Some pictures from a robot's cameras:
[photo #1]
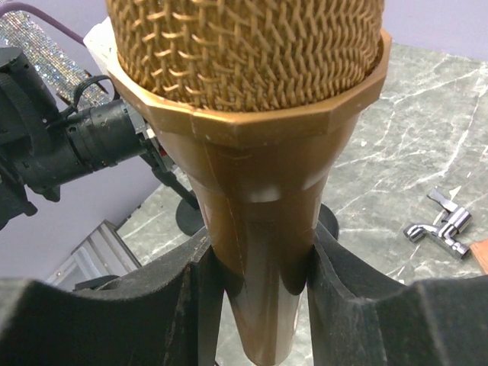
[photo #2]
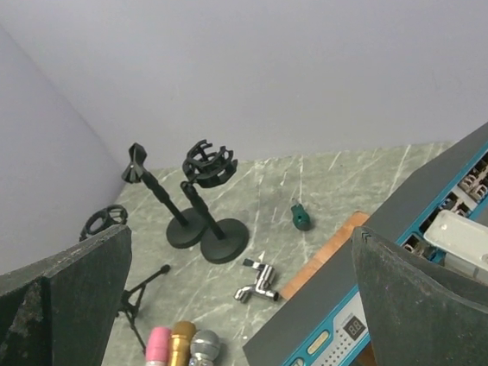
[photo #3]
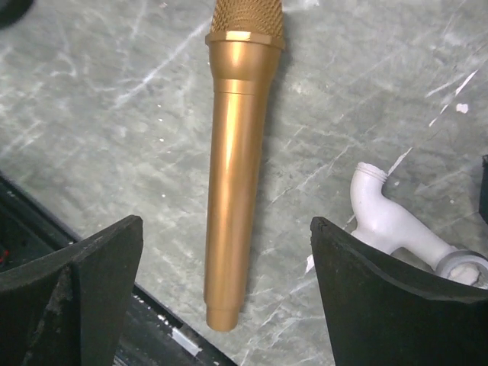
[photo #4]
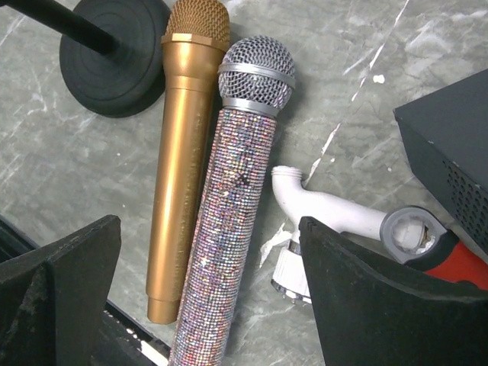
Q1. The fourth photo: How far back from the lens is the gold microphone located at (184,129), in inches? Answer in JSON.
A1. {"estimate_in": 8.8}

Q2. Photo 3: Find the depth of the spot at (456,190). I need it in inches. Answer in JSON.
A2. {"estimate_in": 8.6}

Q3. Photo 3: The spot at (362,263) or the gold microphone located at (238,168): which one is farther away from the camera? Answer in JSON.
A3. {"estimate": "gold microphone located at (238,168)"}

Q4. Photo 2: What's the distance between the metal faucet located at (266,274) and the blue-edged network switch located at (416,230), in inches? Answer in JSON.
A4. {"estimate_in": 14.5}

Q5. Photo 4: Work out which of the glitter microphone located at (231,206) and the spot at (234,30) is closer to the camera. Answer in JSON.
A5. {"estimate": "glitter microphone located at (231,206)"}

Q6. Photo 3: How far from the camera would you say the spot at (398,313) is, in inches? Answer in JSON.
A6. {"estimate_in": 2.7}

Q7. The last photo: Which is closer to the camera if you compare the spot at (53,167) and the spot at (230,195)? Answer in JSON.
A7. {"estimate": "spot at (230,195)"}

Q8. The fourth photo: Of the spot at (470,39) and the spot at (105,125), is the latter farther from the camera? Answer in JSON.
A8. {"estimate": true}

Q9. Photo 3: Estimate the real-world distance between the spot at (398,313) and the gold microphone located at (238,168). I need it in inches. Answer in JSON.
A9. {"estimate_in": 6.0}

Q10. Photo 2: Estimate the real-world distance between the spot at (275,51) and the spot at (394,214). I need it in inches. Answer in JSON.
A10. {"estimate_in": 16.5}

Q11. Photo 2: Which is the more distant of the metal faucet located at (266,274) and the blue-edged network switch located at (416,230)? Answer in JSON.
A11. {"estimate": "metal faucet"}

